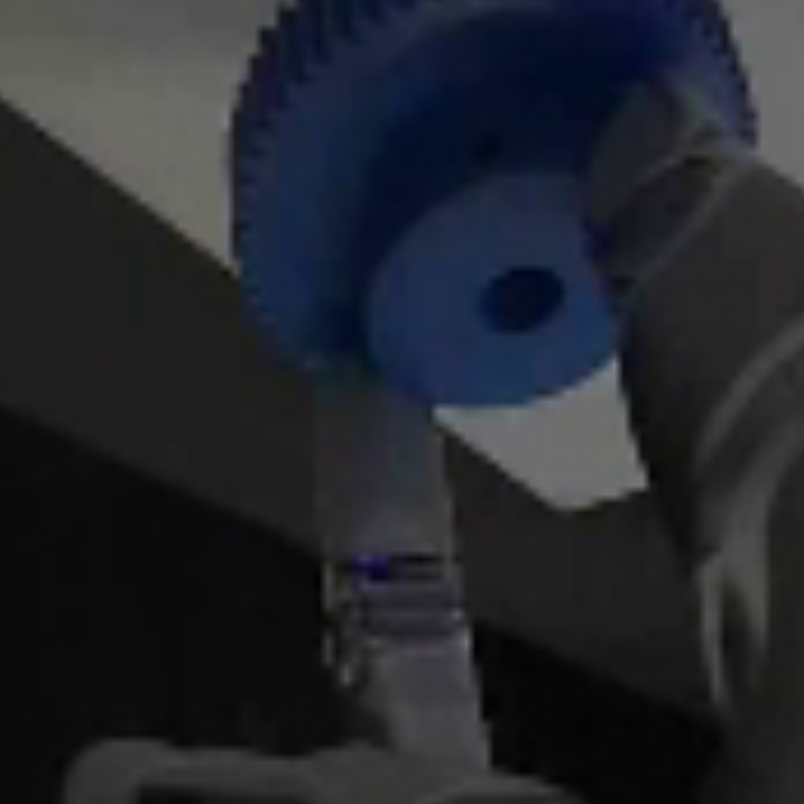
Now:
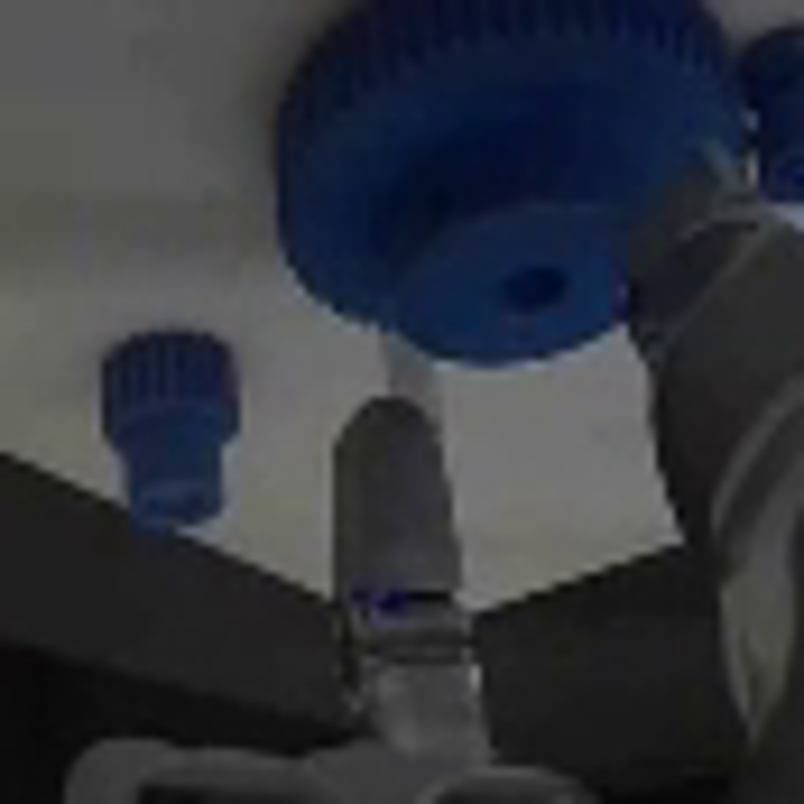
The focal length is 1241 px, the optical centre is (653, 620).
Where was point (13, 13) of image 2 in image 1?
out of view
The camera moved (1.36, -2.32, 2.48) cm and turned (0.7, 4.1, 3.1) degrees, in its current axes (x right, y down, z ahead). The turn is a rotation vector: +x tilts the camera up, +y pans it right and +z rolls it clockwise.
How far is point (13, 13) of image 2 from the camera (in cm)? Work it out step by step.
In image 1: out of view, so can't triangulate
Estimated depth ≈ 11.8 cm
